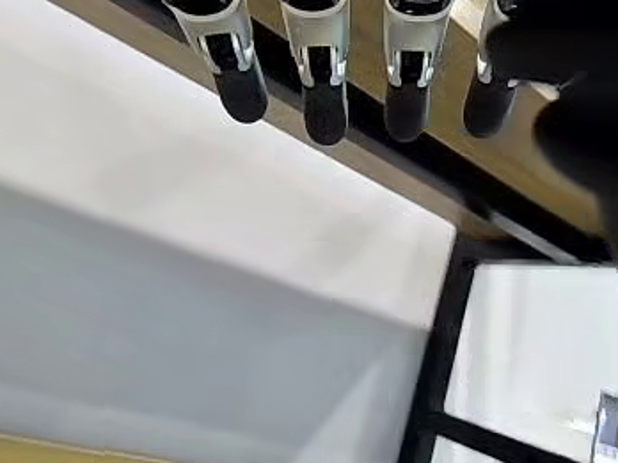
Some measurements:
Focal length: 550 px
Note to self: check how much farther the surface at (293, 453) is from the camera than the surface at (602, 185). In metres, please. 0.473 m.
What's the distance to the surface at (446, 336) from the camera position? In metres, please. 0.623 m.
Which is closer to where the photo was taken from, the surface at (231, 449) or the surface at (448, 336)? The surface at (231, 449).
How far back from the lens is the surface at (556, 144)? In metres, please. 0.065 m.
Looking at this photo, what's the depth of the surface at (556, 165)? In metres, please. 0.067 m.
